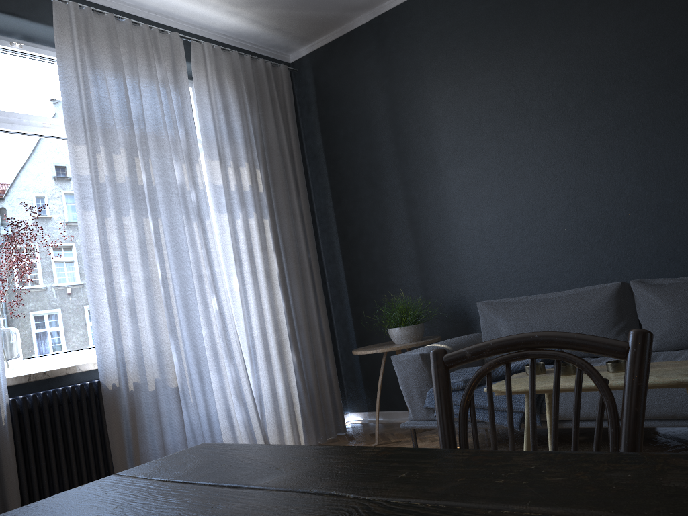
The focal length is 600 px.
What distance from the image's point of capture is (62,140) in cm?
349

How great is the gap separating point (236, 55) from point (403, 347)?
229 centimetres

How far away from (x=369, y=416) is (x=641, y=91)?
2865 millimetres

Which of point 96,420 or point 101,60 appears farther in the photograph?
point 101,60

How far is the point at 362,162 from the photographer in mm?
4490

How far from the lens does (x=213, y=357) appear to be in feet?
11.6

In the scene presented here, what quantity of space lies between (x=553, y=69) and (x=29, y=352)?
338 centimetres

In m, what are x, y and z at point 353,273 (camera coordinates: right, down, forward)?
(0.08, 0.05, 4.60)

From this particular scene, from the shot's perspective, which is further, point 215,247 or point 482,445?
point 215,247

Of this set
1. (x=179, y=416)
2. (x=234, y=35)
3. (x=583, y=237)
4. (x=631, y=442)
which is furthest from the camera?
(x=234, y=35)

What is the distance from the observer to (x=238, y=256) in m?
3.81

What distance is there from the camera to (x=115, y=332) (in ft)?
10.1

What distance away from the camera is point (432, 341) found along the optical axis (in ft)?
12.2

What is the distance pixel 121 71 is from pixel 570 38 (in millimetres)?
2609

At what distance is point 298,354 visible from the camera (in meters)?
4.07

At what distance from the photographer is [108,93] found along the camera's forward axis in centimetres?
329

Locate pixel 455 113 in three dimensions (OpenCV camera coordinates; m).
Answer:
(0.75, -1.03, 3.99)

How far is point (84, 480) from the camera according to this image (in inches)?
114

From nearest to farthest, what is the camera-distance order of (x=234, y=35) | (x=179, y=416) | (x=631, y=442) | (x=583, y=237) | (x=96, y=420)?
(x=631, y=442) < (x=96, y=420) < (x=179, y=416) < (x=583, y=237) < (x=234, y=35)

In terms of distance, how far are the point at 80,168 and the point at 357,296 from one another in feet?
7.27

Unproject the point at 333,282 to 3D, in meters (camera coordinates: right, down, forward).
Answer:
(-0.08, 0.12, 4.73)

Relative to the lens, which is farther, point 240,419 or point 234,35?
point 234,35

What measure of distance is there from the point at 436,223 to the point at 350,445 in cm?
161
